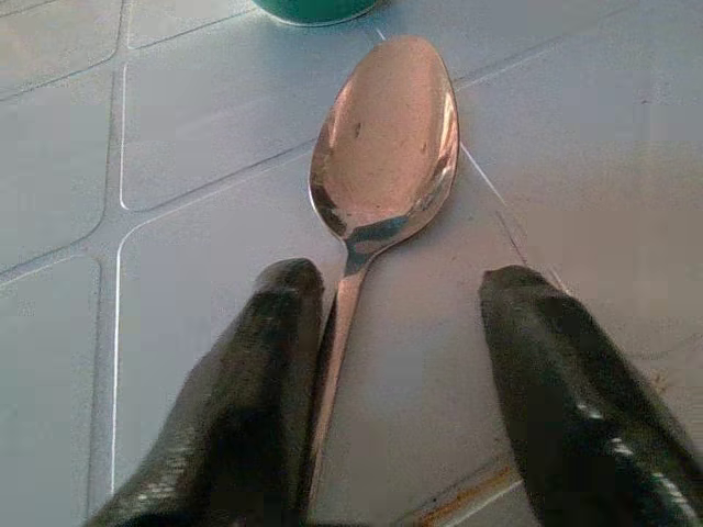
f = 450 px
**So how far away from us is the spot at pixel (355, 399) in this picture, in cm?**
approx. 9.5 cm

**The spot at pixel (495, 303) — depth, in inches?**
approx. 3.6 in

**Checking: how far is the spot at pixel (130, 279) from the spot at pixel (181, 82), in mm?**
approx. 86 mm

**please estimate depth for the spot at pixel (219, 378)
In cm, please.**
approx. 6.4 cm

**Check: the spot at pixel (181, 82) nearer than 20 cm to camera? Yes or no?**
yes

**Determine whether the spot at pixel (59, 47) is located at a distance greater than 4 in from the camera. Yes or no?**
yes

